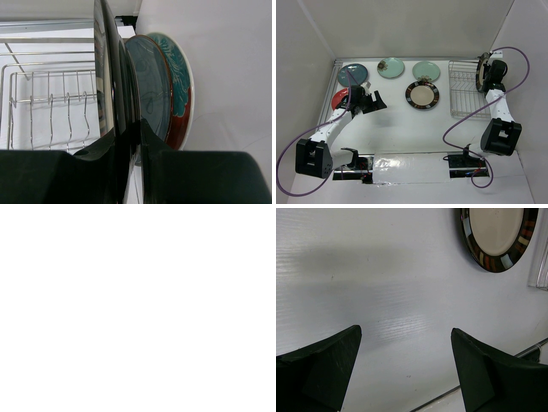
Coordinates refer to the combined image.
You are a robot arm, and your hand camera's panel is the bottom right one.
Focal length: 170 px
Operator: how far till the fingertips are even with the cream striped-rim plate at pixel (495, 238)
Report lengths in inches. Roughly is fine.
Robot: About 9 inches.
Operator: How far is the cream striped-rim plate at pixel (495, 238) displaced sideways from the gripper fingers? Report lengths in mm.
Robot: Approximately 166 millimetres right.
